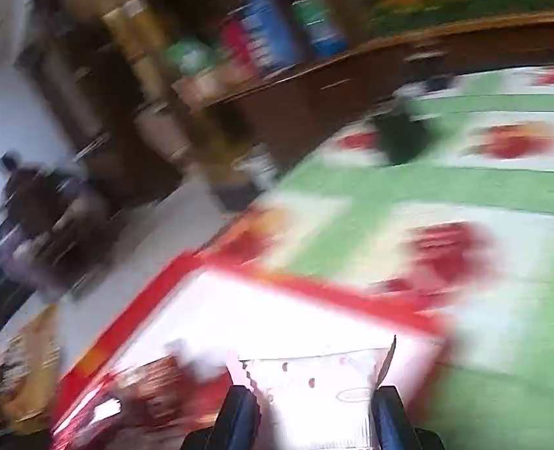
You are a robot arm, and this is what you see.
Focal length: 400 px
- What's the camera depth reading for pixel (56,255)?
A: 1.98 m B: 5.81 m C: 4.06 m D: 2.83 m
- D
- Which lies at the greater depth: pixel (145,221) or pixel (28,404)?
A: pixel (145,221) B: pixel (28,404)
- A
- How far is pixel (404,327) from where the picture was taken?
A: 0.03 m B: 0.10 m C: 0.06 m D: 0.19 m
- D
- Estimate the camera's range to pixel (315,377).
A: 0.05 m B: 0.11 m C: 0.04 m D: 0.08 m
- B
- Estimate the camera's range to pixel (153,211).
A: 3.60 m B: 1.71 m
- A
- How much distance separates the camera from pixel (34,83)?
A: 4.21 m B: 7.26 m C: 12.50 m
- A
